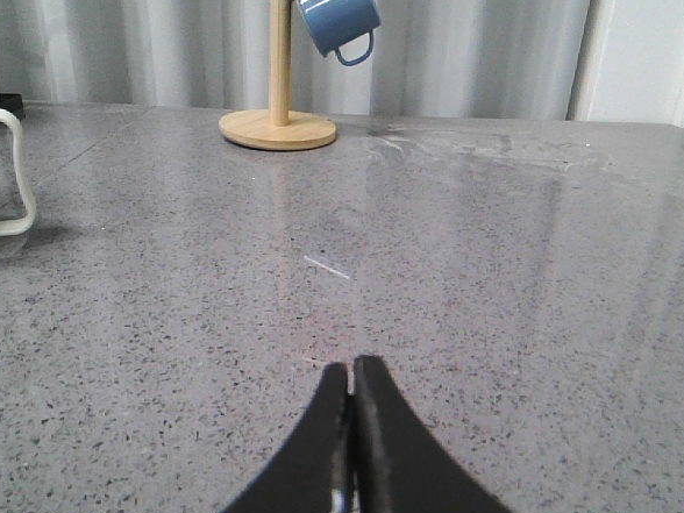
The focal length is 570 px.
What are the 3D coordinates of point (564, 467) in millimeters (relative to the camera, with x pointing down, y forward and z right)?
(79, 218, 84)

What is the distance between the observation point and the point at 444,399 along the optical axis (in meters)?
0.248

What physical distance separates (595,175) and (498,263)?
242mm

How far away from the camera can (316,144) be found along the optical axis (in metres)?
0.592

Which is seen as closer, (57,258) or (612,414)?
(612,414)

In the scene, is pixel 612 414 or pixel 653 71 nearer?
pixel 612 414

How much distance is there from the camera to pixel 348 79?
0.773 metres

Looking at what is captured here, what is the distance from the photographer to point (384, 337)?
288 millimetres

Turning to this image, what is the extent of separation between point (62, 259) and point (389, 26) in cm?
54.5

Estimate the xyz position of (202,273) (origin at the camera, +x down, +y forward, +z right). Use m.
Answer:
(0.010, 0.339, -0.082)

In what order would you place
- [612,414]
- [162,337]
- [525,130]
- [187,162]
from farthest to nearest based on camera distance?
[525,130] > [187,162] > [162,337] > [612,414]

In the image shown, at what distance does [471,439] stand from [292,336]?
10.0 centimetres

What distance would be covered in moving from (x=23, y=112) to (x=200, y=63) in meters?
0.219

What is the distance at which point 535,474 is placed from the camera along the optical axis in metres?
0.214

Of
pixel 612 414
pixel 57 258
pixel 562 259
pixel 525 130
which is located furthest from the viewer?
pixel 525 130

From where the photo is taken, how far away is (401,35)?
74.5 cm

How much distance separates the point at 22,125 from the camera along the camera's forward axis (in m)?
0.625

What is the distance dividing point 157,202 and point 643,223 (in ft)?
1.223

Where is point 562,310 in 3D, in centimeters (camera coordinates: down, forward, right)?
(3.0, 32.1, 12.3)

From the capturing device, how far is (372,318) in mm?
304

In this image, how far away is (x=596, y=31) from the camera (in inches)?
28.54

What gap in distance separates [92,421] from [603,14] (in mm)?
739

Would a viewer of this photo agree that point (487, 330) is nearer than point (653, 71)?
Yes
